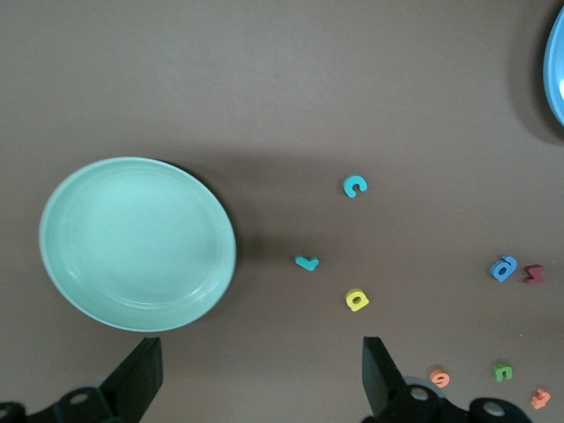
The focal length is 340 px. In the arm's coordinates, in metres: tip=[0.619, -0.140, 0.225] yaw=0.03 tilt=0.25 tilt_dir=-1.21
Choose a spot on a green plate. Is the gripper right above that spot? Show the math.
Green plate: at (137, 238)
Where the gripper would land: (257, 206)
Error right in the image ~ -0.135 m
Error up in the image ~ -0.031 m
Image right, in the arm's axes = (cos(yaw), sin(yaw)) = (cos(0.03), sin(0.03)) = (1.000, 0.030)
Image up, in the arm's axes = (-sin(yaw), cos(yaw)) = (-0.030, 1.000)
Move = error right * image right + error up * image up = -0.135 * (1.000, 0.030) + (-0.031) * (-0.030, 1.000) = (-0.134, -0.035) m
Goal = tip + move = (0.619, -0.140) + (-0.134, -0.035) = (0.485, -0.175) m
Distance to move = sqrt((-0.134)**2 + (-0.035)**2) = 0.138 m
Lined up (within 0.02 m)? 0.138 >= 0.02, so no
